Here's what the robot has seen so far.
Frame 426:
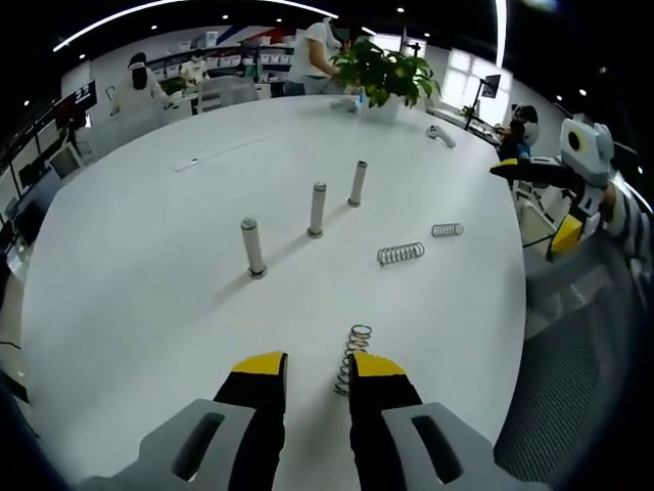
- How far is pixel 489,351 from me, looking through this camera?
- 145 mm.
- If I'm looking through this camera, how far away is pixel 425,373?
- 135 mm.
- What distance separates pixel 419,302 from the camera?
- 180 mm.
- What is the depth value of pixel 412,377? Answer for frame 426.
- 134 mm.
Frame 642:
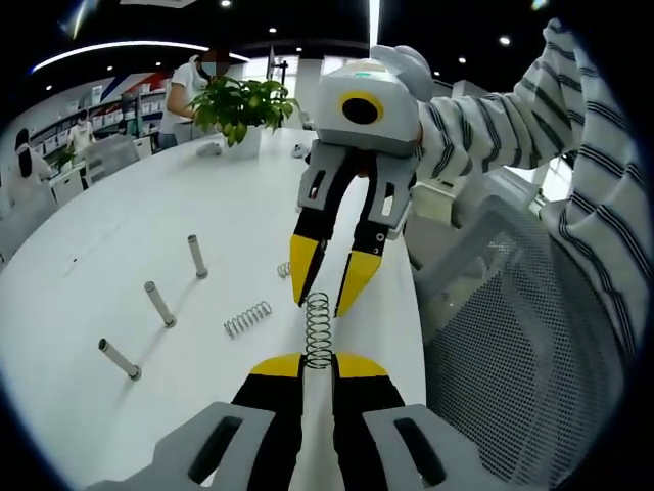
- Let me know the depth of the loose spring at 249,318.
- 205 mm.
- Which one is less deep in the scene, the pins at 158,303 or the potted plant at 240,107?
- The pins.
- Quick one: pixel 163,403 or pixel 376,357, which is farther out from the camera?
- Pixel 376,357.
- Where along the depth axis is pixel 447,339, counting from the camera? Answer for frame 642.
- 219 mm.
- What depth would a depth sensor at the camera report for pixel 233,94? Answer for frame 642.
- 503 mm.
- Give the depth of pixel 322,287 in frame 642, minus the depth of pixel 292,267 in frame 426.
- 67 mm.
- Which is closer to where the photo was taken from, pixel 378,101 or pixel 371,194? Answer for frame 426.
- Pixel 371,194.
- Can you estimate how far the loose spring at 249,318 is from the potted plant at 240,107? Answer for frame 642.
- 676 mm.
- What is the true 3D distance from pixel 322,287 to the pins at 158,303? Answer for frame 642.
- 186 mm.
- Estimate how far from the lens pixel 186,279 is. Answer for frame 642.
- 238 mm.
